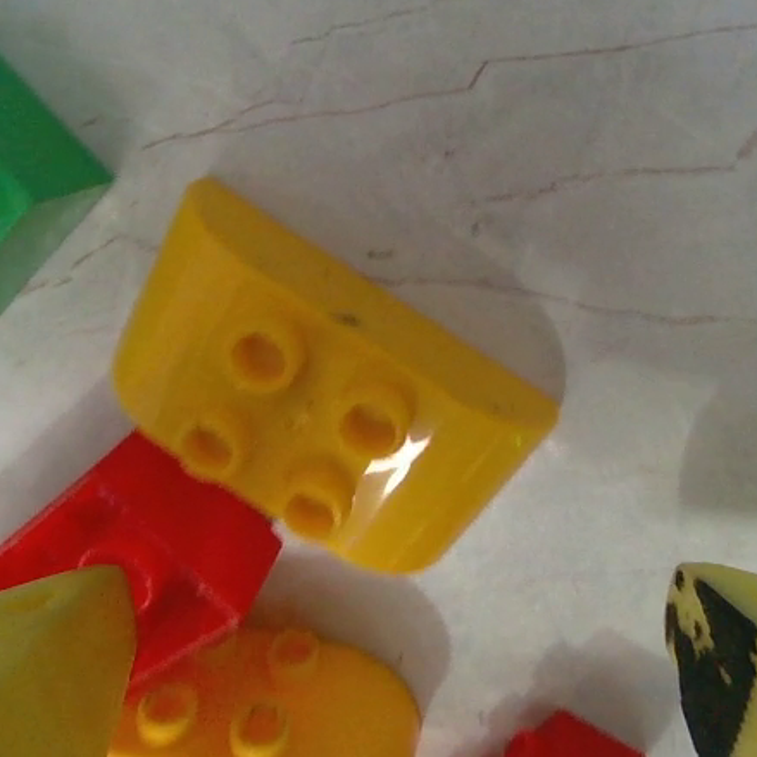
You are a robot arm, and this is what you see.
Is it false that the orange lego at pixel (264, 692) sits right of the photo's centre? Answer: yes
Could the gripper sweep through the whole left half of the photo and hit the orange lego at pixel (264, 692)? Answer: yes
